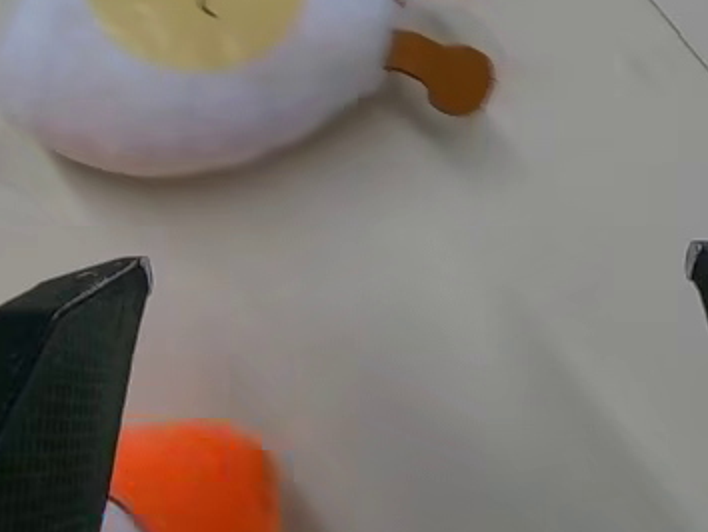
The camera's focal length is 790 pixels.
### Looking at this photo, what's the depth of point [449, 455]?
Depth: 7.4 in.

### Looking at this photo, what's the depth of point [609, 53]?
Depth: 9.6 in.

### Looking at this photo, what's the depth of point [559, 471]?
Depth: 7.5 in.

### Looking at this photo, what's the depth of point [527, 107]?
Depth: 9.1 in.

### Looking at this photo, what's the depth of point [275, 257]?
Depth: 8.0 in.

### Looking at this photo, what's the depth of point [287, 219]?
Depth: 8.2 in.

